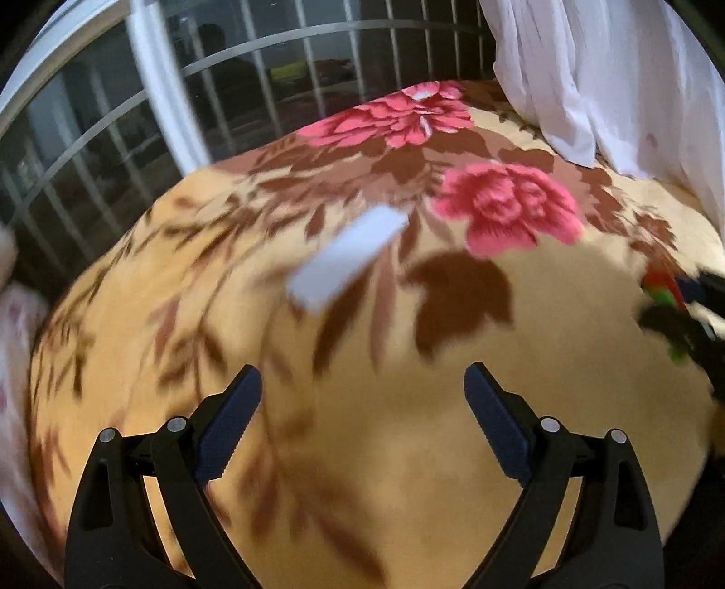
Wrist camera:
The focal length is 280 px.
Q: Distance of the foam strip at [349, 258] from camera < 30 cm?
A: yes
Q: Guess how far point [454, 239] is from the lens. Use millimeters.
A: Maybe 243 mm.
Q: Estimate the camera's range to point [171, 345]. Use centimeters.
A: I'd say 20.0 cm.
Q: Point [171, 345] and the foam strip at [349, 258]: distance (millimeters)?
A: The distance is about 174 mm.
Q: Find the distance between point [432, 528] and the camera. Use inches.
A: Approximately 4.1 in.
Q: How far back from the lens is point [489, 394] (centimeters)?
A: It's 8.9 cm away.
